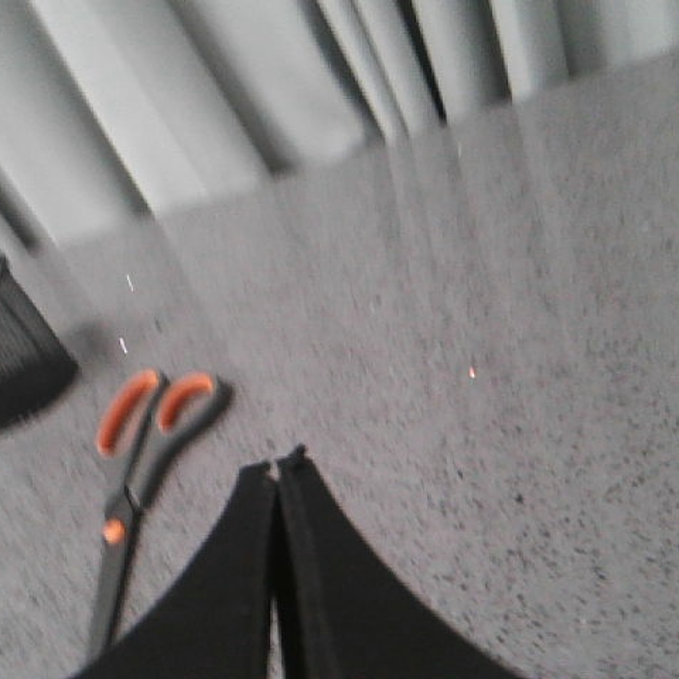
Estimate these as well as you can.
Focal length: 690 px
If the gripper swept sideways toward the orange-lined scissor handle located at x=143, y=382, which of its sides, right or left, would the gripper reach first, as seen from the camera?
right
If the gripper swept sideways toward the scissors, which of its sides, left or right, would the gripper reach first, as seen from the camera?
right
